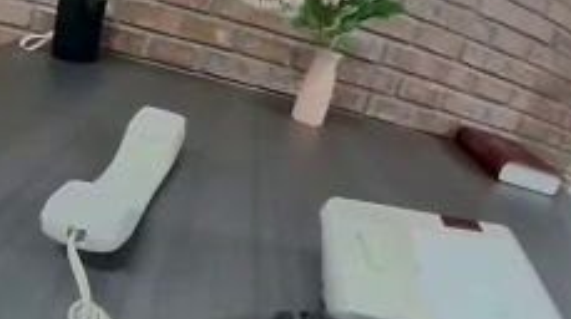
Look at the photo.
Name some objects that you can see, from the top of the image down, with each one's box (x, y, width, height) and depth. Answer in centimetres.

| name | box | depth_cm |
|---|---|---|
| pink flower vase | [292, 50, 50, 77] | 63.3 |
| dark red book | [451, 125, 110, 72] | 66.9 |

